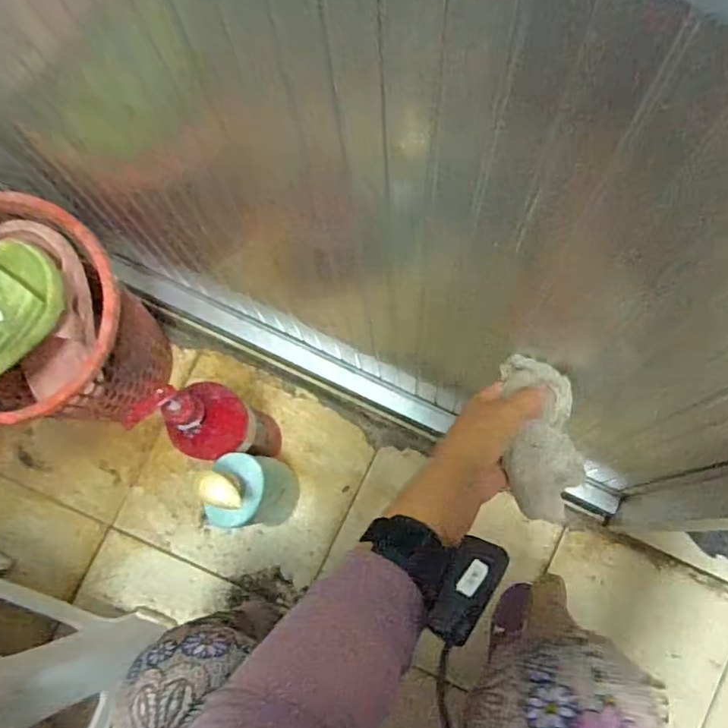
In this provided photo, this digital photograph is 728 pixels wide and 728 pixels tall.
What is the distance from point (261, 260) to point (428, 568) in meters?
0.717

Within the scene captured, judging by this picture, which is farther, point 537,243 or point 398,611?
point 537,243

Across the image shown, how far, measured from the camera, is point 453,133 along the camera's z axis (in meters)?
0.699

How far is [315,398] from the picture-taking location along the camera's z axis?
0.901 metres

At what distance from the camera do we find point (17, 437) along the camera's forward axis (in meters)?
0.931

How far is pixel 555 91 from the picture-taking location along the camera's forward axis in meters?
0.654

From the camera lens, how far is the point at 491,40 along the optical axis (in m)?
0.643

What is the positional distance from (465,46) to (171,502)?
2.264 feet

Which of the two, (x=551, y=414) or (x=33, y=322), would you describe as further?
(x=33, y=322)

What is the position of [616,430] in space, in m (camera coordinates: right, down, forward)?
(0.339, 0.089, 0.749)

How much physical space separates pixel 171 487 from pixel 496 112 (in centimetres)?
65.9

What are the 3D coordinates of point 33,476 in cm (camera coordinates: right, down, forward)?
(-47.1, 17.5, 92.2)

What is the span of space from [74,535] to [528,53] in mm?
840

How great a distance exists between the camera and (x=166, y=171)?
2.942ft

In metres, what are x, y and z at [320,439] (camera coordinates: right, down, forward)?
(-0.058, 0.118, 0.887)

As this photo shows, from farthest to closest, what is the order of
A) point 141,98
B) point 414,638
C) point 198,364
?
1. point 198,364
2. point 141,98
3. point 414,638

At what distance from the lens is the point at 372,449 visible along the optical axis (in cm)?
87.6

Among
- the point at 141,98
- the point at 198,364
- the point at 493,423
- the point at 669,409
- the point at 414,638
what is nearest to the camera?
the point at 414,638

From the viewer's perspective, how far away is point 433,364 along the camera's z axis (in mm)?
1015

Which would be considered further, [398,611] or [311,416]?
[311,416]

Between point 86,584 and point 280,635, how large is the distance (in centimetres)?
64.8

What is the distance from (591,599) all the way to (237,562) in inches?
20.51

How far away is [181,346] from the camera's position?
954 mm
